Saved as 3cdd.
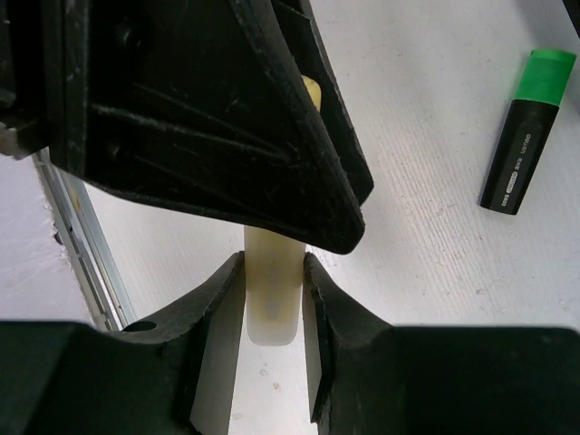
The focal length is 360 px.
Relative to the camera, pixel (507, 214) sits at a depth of 23.8 cm.
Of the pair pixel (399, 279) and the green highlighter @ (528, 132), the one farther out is pixel (399, 279).
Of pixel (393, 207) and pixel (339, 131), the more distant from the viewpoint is pixel (393, 207).
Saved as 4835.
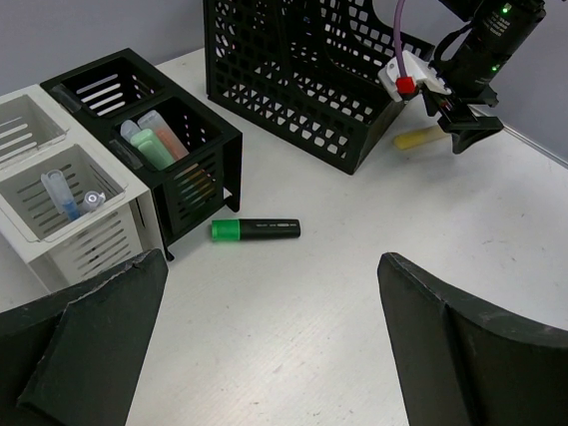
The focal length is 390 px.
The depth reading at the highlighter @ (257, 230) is 45.8 cm.
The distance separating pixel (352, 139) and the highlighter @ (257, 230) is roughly 17.2 cm.
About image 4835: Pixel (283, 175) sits 53.3 cm from the camera.
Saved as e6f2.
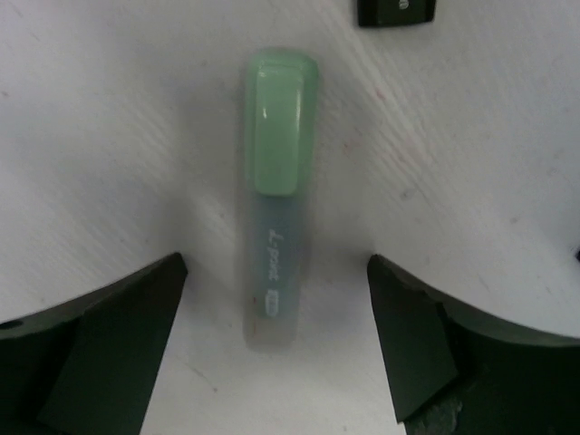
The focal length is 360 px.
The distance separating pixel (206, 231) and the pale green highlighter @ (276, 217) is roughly 3.4 cm.
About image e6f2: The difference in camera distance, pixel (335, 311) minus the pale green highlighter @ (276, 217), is 3.3 cm.
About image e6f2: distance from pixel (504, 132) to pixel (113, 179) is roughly 15.0 cm
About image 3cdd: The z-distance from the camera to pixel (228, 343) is 10.9 cm.
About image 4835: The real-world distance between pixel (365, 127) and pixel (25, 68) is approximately 45.8 cm.
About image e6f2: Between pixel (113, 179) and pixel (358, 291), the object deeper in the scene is pixel (358, 291).
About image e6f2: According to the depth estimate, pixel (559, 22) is 11.9 cm from the camera.
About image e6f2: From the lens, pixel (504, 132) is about 13.3 cm away.
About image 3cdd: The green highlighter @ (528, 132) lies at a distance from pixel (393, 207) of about 9.7 cm.
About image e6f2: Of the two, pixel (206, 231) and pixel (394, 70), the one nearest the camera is pixel (394, 70).
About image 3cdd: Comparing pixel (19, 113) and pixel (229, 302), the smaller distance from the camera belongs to pixel (19, 113).
